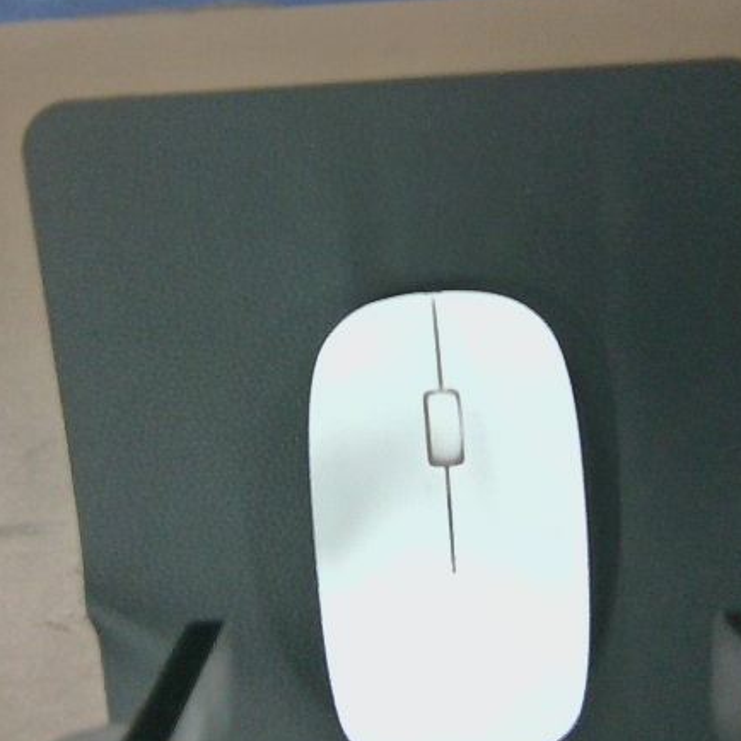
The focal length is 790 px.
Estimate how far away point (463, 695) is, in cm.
17.4
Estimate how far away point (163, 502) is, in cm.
18.6
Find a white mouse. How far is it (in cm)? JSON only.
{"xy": [448, 501], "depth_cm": 16.5}
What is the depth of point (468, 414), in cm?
16.4
